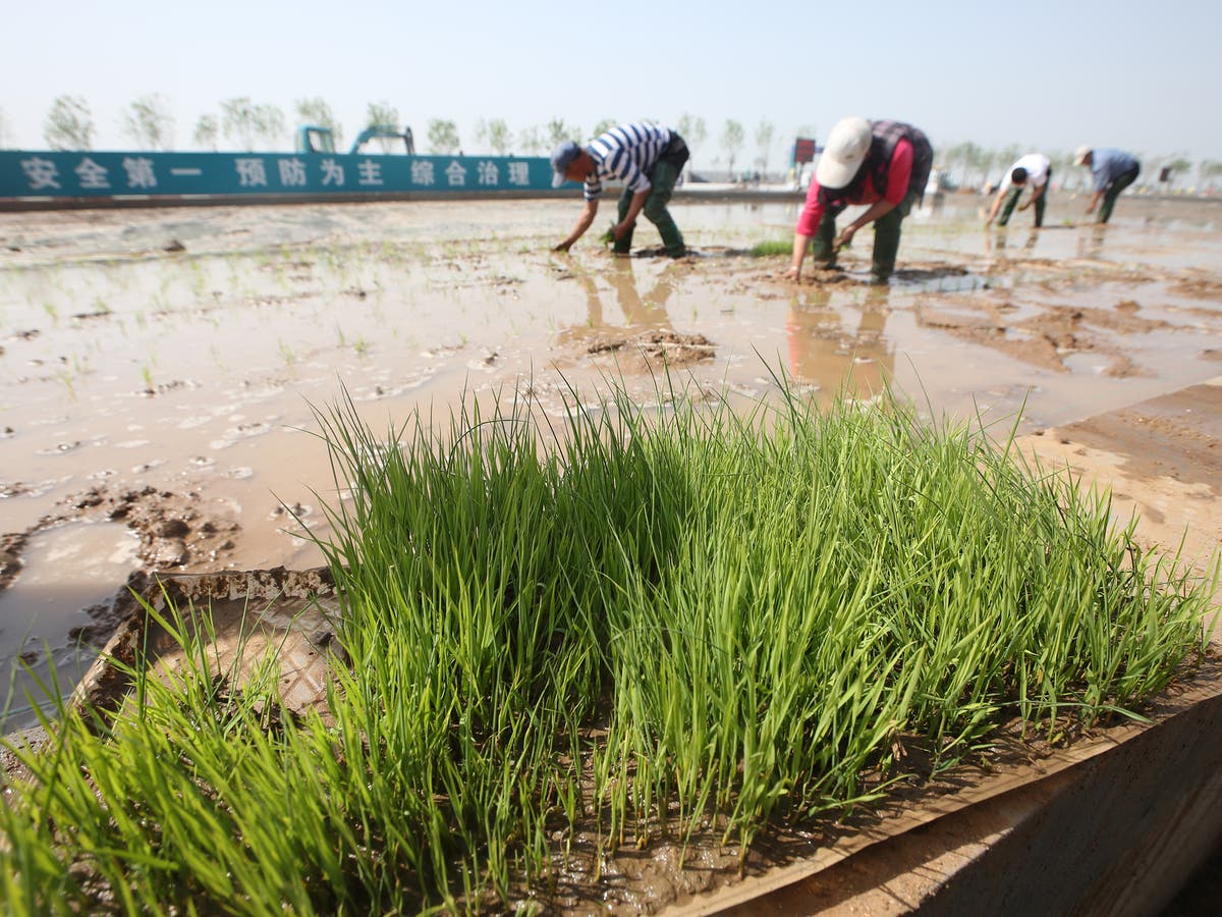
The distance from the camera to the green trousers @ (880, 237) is 4.38 m.
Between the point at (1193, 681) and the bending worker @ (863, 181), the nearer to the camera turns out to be the point at (1193, 681).
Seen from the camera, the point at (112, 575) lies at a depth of 1.87 m.
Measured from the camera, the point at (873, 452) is 1.67 m away.
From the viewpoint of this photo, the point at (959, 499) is 1.57 m away.
